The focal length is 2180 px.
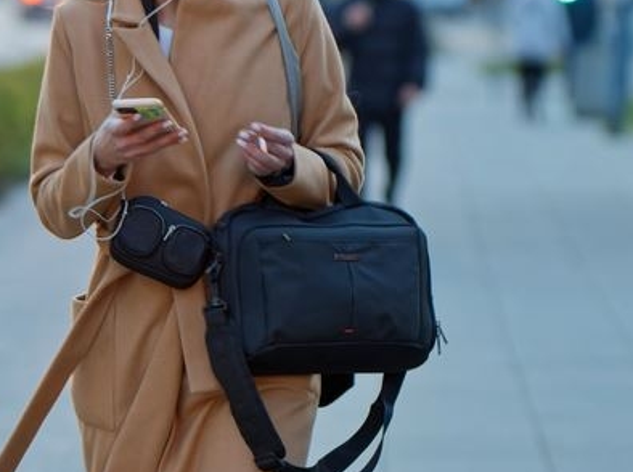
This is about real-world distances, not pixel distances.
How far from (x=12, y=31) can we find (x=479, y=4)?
19.9m

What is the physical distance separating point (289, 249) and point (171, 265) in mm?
212

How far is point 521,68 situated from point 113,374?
21.0 metres

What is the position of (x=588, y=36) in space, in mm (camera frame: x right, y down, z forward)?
(2963, -2177, 23837)

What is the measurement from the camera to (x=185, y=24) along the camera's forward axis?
3.92m

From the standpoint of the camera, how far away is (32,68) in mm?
20985

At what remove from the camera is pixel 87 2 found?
397cm

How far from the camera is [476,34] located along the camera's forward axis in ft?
178

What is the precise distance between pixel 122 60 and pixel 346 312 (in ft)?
2.04

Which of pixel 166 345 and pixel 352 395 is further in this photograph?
pixel 352 395

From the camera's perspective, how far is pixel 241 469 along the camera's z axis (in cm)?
379

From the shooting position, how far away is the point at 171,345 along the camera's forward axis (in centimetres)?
389

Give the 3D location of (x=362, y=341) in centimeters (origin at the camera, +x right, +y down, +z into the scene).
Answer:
(8, 18, 378)

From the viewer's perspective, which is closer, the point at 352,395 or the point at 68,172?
the point at 68,172

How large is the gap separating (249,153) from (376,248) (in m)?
0.28

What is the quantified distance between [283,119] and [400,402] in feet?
14.5

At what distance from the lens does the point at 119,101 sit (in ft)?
11.6

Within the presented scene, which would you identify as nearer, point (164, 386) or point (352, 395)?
point (164, 386)

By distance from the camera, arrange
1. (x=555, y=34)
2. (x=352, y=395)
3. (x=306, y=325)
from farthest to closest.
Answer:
(x=555, y=34)
(x=352, y=395)
(x=306, y=325)

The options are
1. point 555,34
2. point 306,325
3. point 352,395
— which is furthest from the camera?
point 555,34

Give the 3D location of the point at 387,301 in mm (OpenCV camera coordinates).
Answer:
(124, 113, 3795)

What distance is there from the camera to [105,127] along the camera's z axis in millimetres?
3676

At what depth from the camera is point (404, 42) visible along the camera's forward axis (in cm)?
1271
